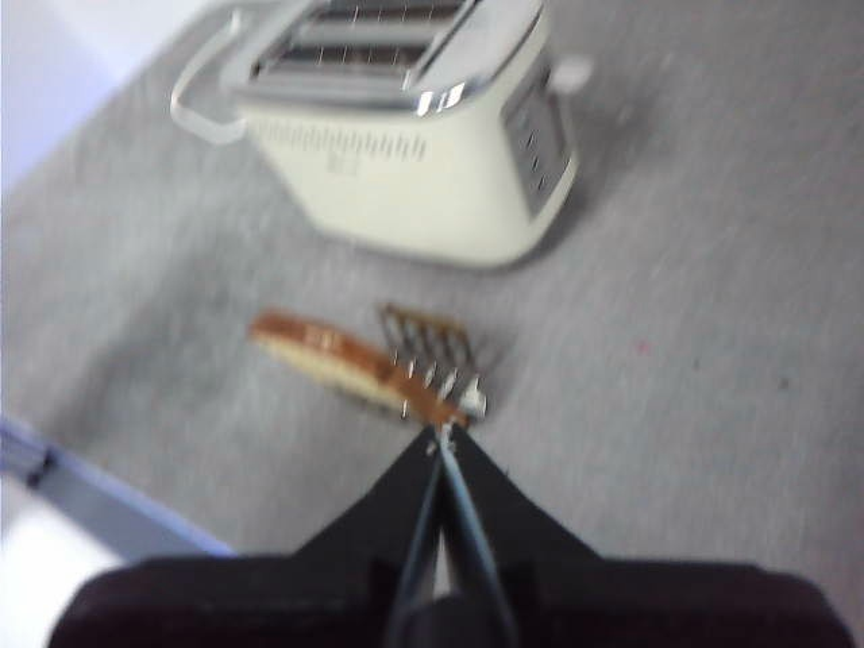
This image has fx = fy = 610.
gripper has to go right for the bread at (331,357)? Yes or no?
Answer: no
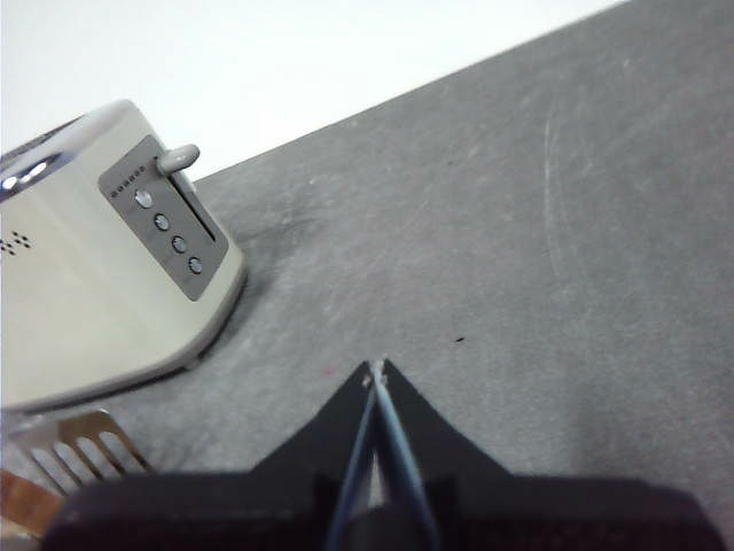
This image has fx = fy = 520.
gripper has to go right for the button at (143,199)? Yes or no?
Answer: no
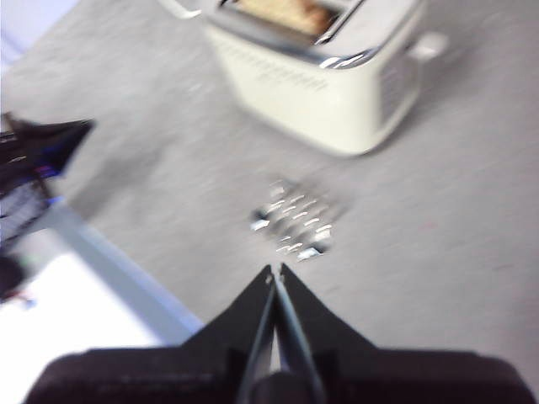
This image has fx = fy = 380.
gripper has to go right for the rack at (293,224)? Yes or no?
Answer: yes
